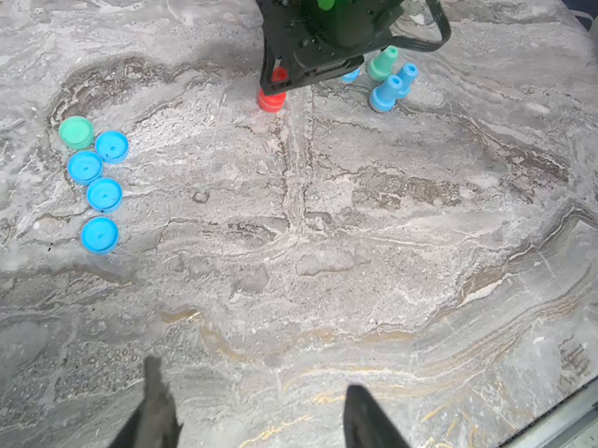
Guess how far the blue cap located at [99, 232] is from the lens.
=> 29 cm.
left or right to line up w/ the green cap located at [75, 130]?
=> Left.
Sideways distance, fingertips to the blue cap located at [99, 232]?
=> 12 cm left.
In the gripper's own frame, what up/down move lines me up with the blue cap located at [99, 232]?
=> 7 cm down.
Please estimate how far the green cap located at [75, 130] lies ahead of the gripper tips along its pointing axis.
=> 25 cm.
